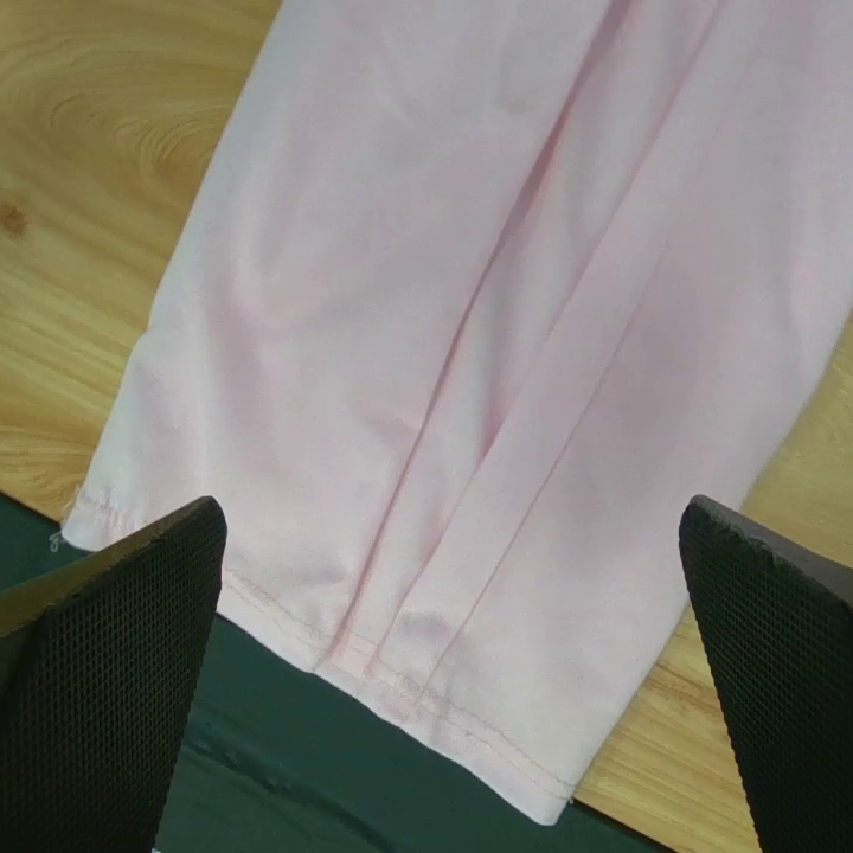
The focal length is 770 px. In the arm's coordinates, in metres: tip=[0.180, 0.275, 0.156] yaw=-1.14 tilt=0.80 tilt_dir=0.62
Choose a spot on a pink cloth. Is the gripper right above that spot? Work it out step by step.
Pink cloth: pixel (550, 199)
Going straight down, the gripper lands at: (536, 433)
Error right in the image ≈ 0.005 m
Error up in the image ≈ 0.086 m
Image right, in the arm's axes = (cos(yaw), sin(yaw)) = (cos(-1.14), sin(-1.14)) = (0.418, -0.909)
Image up, in the arm's axes = (-sin(yaw), cos(yaw)) = (0.909, 0.418)
Move = error right × image right + error up × image up = 0.005 × (0.418, -0.909) + 0.086 × (0.909, 0.418) = (0.080, 0.031) m
New position = tip + move = (0.180, 0.275) + (0.080, 0.031) = (0.260, 0.306) m
Length of the move = √(0.080² + 0.031²) = 0.086 m
Lined up (within 0.02 m)? 0.086 ≥ 0.02, so no
